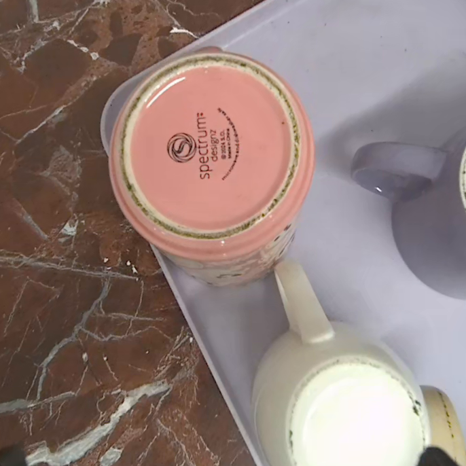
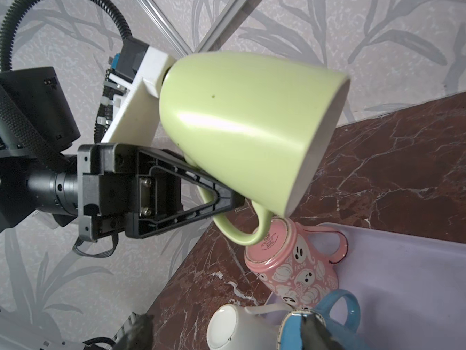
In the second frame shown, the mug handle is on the right.
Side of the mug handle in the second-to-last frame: right.
